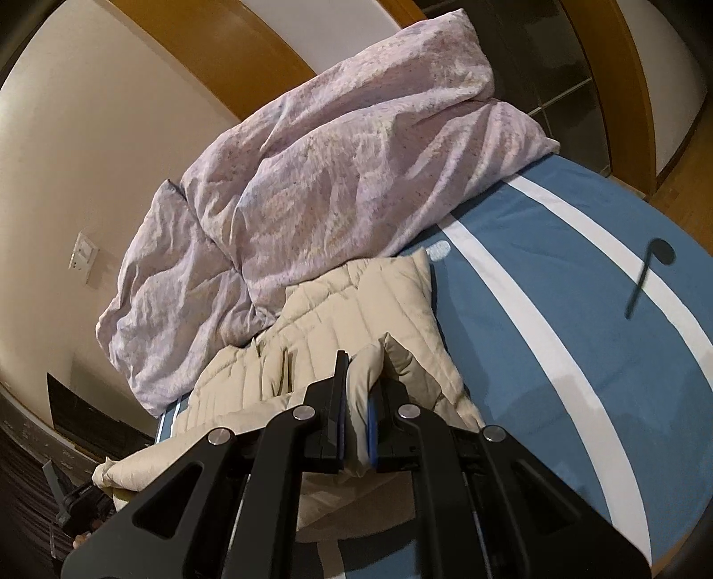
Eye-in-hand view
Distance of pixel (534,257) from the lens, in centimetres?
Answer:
25.3 centimetres.
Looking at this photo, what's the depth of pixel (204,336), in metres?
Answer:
0.511 metres.
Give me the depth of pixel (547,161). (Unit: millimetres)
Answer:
315 millimetres.
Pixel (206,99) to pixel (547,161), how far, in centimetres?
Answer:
61.4 centimetres.
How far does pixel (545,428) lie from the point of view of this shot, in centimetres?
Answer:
15.5 centimetres.
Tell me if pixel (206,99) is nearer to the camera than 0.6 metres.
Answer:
Yes.
